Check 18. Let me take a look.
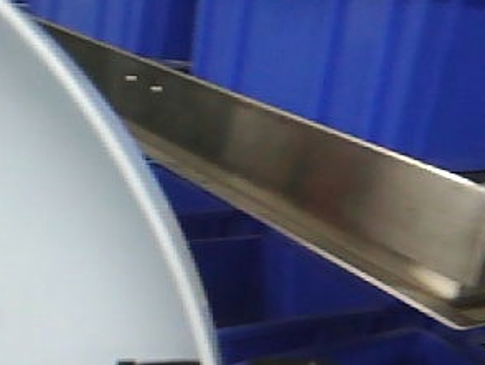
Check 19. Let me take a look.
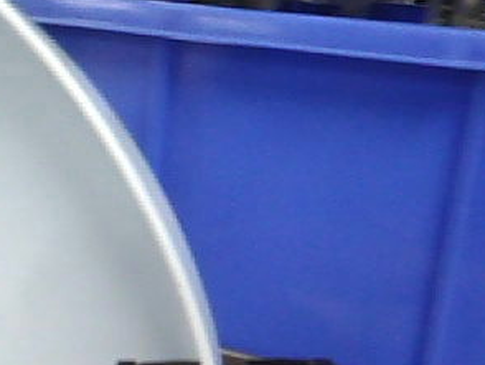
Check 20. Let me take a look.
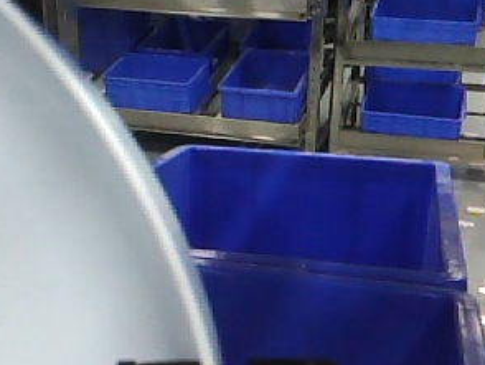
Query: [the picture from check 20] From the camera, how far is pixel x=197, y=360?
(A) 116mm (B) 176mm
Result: A
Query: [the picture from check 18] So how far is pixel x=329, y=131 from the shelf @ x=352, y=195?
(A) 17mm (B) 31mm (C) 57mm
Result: C
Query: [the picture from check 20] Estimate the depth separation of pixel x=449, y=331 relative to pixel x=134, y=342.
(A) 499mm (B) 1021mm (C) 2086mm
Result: A
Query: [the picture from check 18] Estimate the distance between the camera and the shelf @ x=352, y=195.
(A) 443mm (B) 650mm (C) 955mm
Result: B
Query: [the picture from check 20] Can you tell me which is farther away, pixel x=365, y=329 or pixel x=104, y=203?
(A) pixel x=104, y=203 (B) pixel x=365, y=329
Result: B
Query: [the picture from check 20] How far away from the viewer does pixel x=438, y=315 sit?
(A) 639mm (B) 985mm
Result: A
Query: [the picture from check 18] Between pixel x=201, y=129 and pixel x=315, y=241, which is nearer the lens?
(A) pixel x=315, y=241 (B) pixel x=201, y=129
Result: A
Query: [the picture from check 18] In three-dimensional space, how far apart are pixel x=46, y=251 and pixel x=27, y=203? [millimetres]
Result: 9mm.
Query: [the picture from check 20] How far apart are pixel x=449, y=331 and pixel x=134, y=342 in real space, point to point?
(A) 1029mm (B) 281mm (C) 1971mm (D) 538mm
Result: D
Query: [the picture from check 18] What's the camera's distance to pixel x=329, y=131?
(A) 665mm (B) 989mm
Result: A
